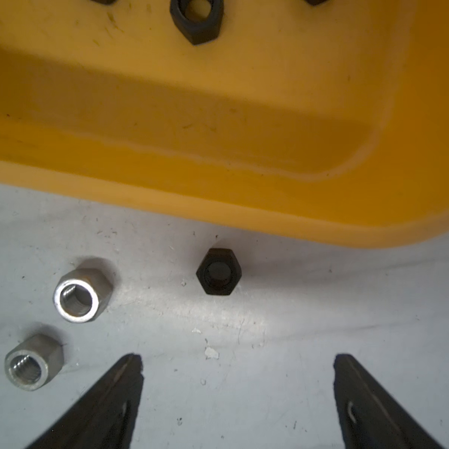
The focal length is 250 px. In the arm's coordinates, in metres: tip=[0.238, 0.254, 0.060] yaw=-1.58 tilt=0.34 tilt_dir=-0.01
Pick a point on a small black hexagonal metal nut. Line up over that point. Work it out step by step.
Small black hexagonal metal nut: pixel (219, 273)
Going straight down, the gripper lands at: (240, 310)
Offset right in the picture ≈ -0.011 m
Offset up in the picture ≈ 0.021 m
Picture right, in the arm's axes = (cos(yaw), sin(yaw)) = (cos(-1.58), sin(-1.58)) = (-0.009, -1.000)
Picture up, in the arm's axes = (-sin(yaw), cos(yaw)) = (1.000, -0.009)
Move = offset right * picture right + offset up * picture up = -0.011 * (-0.009, -1.000) + 0.021 * (1.000, -0.009) = (0.021, 0.011) m
Target = tip + move = (0.238, 0.254) + (0.021, 0.011) = (0.259, 0.265) m
Length of the move = sqrt(0.021^2 + 0.011^2) = 0.024 m
Already lined up (within 0.02 m)? 0.024 >= 0.02, so no
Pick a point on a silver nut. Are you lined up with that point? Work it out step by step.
Silver nut: pixel (34, 360)
Going straight down, the gripper lands at: (240, 310)
Offset right in the picture ≈ -0.114 m
Offset up in the picture ≈ -0.026 m
Picture right, in the arm's axes = (cos(yaw), sin(yaw)) = (cos(-1.58), sin(-1.58)) = (-0.009, -1.000)
Picture up, in the arm's axes = (-sin(yaw), cos(yaw)) = (1.000, -0.009)
Move = offset right * picture right + offset up * picture up = -0.114 * (-0.009, -1.000) + (-0.026) * (1.000, -0.009) = (-0.025, 0.114) m
Target = tip + move = (0.238, 0.254) + (-0.025, 0.114) = (0.213, 0.368) m
Length of the move = sqrt((-0.025)^2 + 0.114^2) = 0.117 m
Lined up (within 0.02 m)? 0.117 >= 0.02, so no
